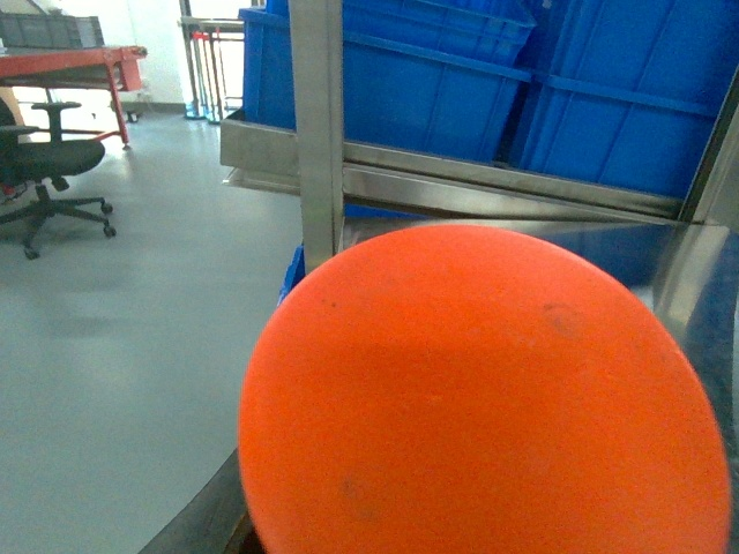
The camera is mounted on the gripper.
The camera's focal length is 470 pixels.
1. am i right that the surface at column 609, row 368 is further from camera than the surface at column 671, row 184
[A] Yes
[B] No
B
2. am i right that the surface at column 325, row 334 is further from camera than the surface at column 328, row 70
[A] No
[B] Yes
A
3. am i right that the surface at column 628, row 361 is further from camera than the surface at column 616, row 212
[A] Yes
[B] No
B
